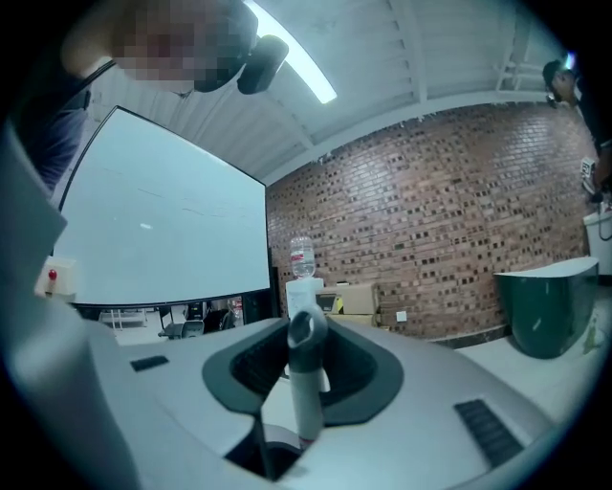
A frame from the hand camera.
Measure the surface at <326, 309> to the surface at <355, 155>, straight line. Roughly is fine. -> around 1.8m
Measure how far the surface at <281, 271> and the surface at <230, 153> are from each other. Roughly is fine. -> around 2.1m
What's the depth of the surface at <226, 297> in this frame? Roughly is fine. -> around 0.7m
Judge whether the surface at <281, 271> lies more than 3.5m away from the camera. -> nope
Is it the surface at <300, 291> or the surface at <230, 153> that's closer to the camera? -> the surface at <300, 291>
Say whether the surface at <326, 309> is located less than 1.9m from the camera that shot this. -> yep
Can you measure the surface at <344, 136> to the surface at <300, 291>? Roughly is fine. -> around 2.0m
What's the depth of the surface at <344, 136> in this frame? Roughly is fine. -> around 1.7m
